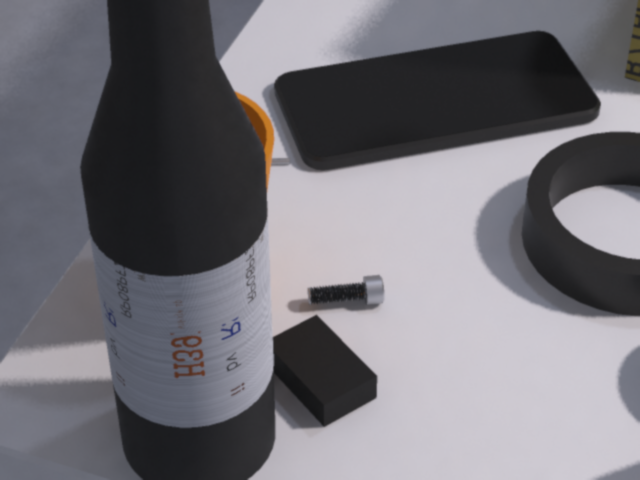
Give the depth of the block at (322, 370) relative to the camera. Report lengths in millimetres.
Maybe 560 millimetres.
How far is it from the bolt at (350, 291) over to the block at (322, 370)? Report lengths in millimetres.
The distance is about 51 millimetres.
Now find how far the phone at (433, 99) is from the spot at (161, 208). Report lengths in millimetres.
Somewhere around 288 millimetres.
